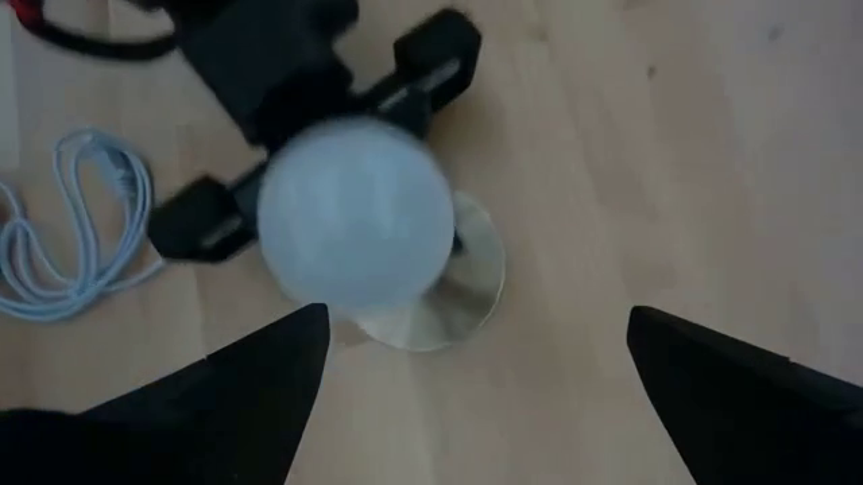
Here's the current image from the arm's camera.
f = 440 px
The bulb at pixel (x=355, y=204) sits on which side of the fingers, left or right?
left
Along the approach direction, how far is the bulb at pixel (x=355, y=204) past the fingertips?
approx. 3.3 cm
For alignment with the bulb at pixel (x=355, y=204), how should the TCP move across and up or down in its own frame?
3.5 cm to the left; 2.0 cm up
